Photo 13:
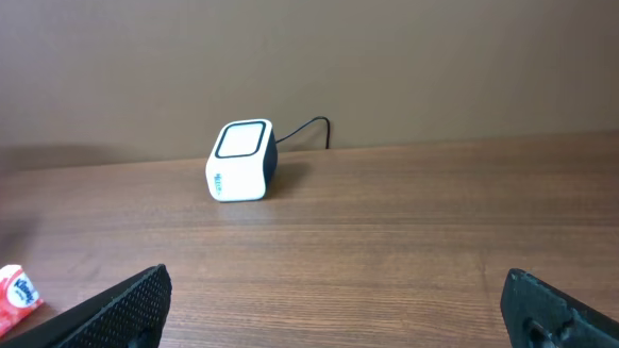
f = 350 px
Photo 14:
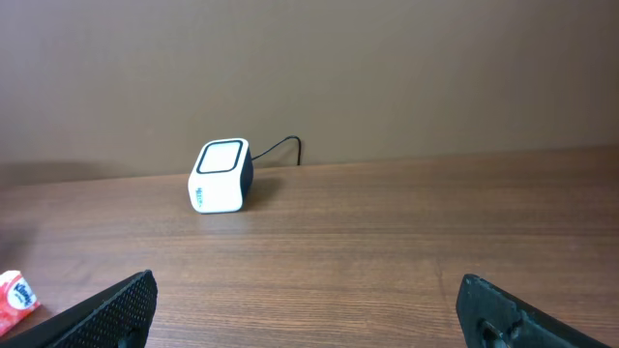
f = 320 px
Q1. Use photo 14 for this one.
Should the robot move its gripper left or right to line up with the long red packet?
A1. Left

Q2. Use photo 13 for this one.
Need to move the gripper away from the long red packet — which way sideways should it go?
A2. Right

